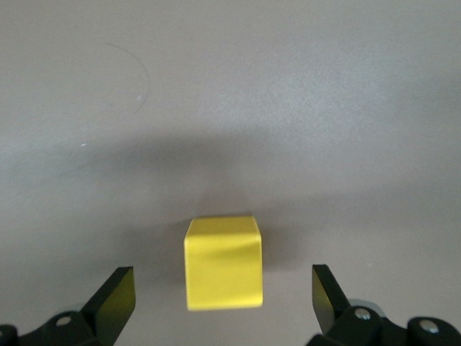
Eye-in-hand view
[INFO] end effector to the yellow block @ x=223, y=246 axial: 1.2 inches
